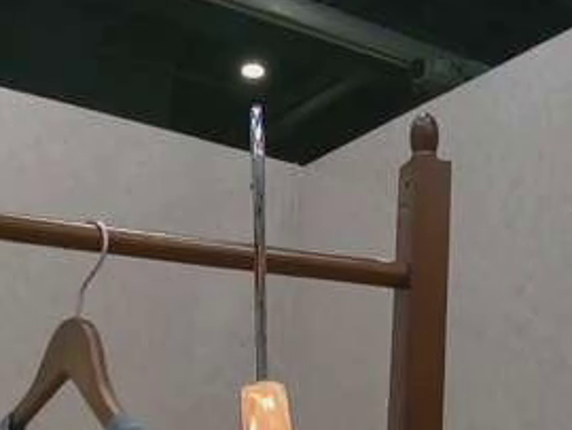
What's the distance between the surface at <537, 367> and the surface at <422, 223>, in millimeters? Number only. 1109
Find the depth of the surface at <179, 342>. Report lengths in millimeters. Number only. 2432
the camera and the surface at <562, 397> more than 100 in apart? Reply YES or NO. NO
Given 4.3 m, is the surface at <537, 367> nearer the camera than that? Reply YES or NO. YES
